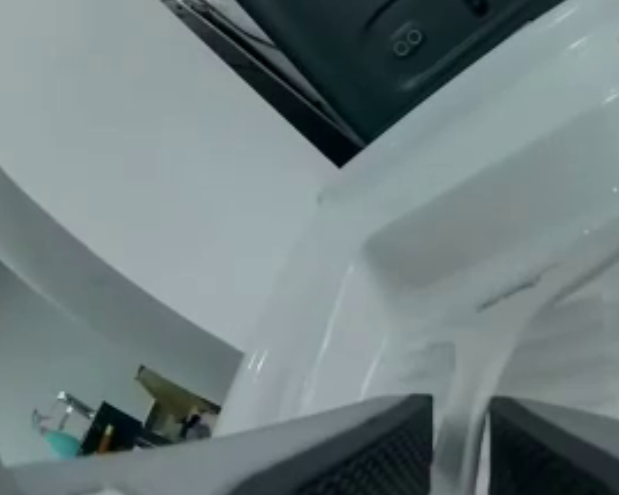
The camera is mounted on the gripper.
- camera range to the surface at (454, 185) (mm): 201
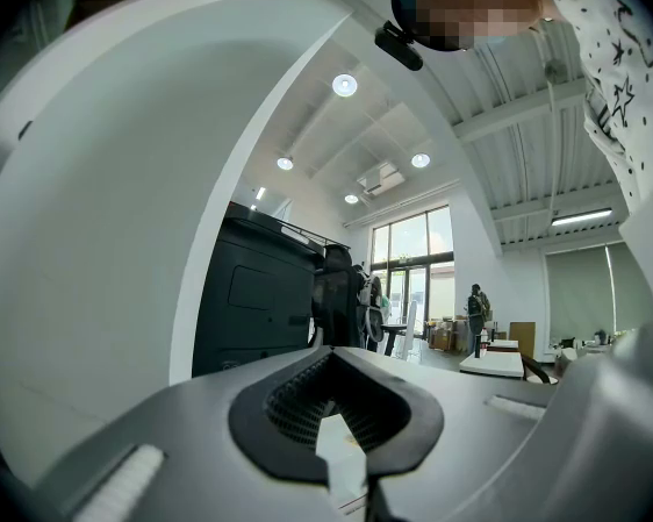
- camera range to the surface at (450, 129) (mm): 1105
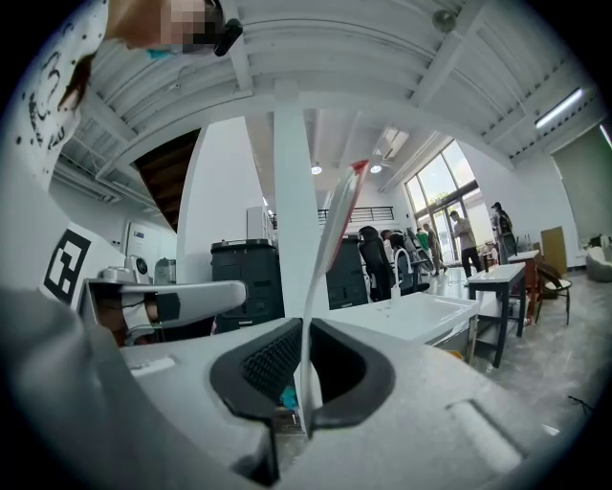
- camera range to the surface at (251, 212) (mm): 2188
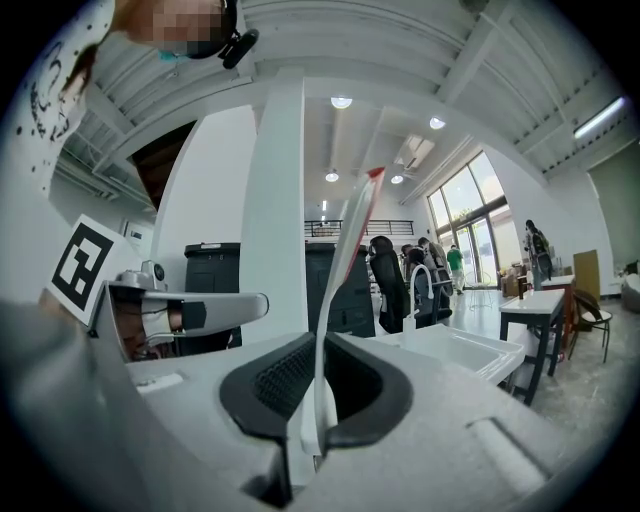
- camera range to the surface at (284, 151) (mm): 540
